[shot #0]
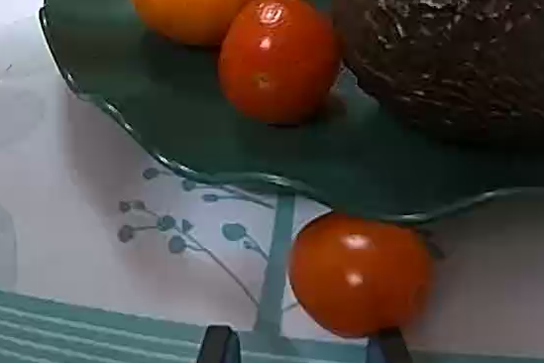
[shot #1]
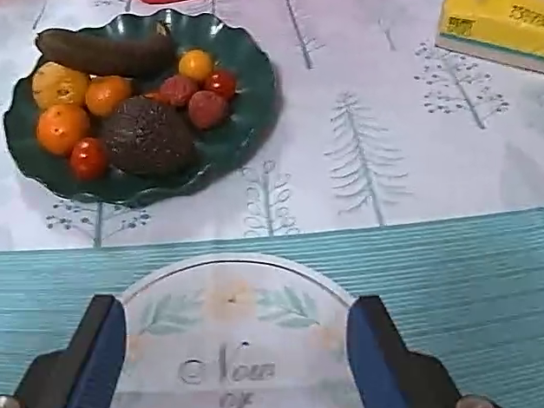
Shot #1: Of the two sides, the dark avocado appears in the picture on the left.
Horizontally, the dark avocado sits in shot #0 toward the right.
